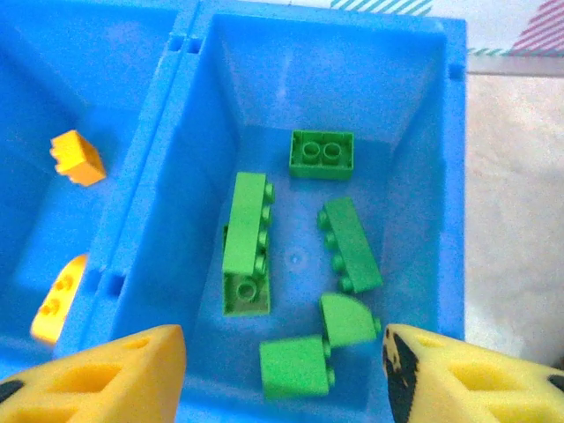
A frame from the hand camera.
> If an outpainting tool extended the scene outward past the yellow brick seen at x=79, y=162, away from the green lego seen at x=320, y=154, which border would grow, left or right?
left
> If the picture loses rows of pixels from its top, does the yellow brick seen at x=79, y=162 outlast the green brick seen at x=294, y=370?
no
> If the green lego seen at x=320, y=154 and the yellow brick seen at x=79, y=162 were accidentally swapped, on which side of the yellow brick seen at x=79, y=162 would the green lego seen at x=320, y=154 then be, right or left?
left
